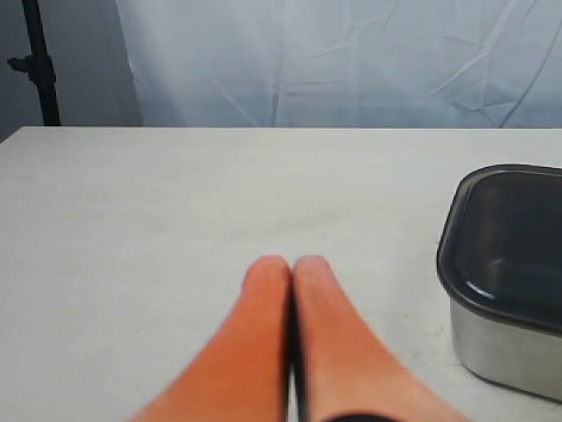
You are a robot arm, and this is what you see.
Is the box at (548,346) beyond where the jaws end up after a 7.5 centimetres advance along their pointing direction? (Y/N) Y.
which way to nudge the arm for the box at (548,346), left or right Right.
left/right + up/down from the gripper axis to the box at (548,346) Right 14.2 centimetres / down 14.2 centimetres.
